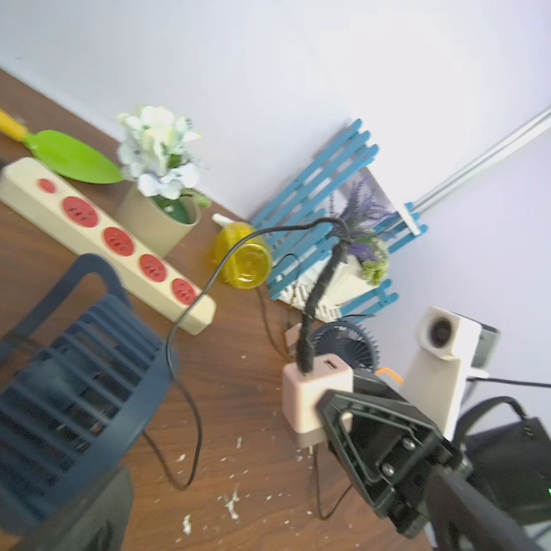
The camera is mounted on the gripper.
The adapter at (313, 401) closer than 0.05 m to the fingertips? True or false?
False
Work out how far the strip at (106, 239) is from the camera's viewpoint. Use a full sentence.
The strip at (106, 239) lies at roughly 0.358 m from the camera.
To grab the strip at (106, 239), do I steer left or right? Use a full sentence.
To line up with the strip at (106, 239), the gripper must shift left.
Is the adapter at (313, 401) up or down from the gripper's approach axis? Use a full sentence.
For pointing at the adapter at (313, 401), the required vertical shift in the gripper frame is down.
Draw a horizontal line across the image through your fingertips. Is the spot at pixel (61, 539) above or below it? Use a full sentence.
In the image, the spot at pixel (61, 539) is below the fingertips.
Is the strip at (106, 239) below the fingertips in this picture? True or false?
False.
